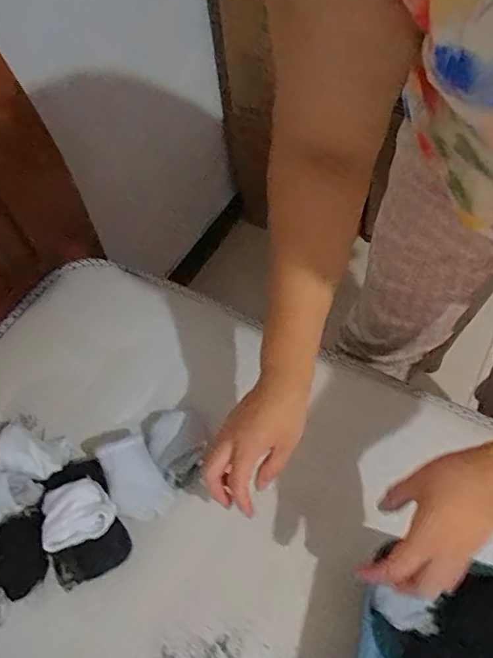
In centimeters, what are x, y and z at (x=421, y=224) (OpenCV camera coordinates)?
(20.2, -12.0, 58.4)

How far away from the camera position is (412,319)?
26.67 inches

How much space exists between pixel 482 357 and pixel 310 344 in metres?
0.83

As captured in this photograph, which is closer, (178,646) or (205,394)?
(178,646)

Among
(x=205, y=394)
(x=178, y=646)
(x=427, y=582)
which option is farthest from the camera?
(x=205, y=394)

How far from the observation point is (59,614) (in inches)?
20.61

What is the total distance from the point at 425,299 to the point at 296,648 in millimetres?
423

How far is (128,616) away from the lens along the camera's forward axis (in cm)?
53.1

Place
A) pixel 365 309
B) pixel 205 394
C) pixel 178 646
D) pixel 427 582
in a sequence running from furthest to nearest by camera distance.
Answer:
pixel 365 309 > pixel 205 394 > pixel 178 646 > pixel 427 582

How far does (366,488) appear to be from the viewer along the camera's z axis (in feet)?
1.92

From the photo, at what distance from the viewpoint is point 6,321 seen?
0.77 m

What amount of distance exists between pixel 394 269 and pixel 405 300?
0.04 m

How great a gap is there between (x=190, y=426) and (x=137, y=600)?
0.637ft

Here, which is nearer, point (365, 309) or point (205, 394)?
point (205, 394)

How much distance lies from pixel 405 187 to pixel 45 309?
549 mm

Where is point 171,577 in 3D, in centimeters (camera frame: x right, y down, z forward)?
(-8.3, 27.3, 55.4)

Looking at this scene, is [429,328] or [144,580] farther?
[429,328]

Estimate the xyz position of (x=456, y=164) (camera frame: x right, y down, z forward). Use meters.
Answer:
(0.196, -0.153, 0.476)

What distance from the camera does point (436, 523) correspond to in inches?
15.64

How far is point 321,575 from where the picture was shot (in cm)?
54.4

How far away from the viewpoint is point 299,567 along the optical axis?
55.0cm

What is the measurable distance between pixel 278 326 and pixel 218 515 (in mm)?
251

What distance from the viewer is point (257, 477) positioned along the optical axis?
49.9cm
